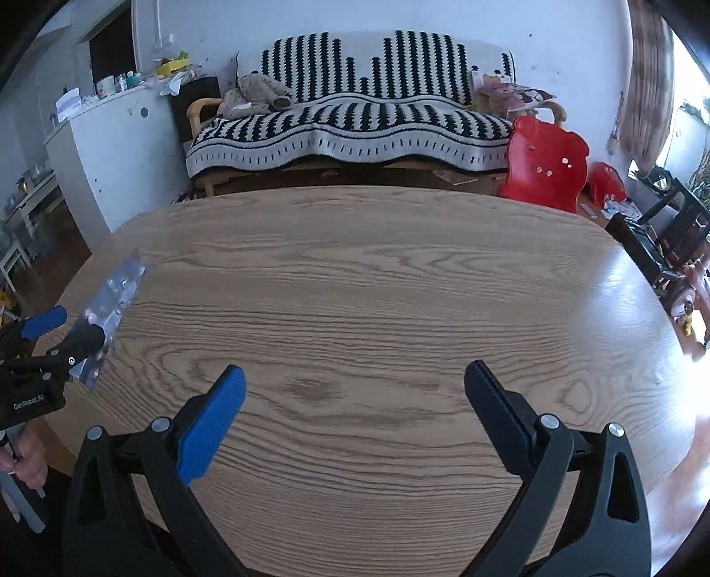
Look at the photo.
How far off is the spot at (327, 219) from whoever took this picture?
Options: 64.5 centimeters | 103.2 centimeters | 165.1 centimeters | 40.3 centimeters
40.3 centimeters
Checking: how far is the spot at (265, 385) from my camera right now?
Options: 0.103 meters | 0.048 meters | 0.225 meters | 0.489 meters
0.225 meters
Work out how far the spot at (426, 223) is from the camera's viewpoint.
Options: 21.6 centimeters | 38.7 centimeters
38.7 centimeters
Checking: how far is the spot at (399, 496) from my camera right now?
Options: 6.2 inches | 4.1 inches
6.2 inches
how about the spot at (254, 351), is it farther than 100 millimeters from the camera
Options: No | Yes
Yes
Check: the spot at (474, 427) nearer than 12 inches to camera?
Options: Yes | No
Yes
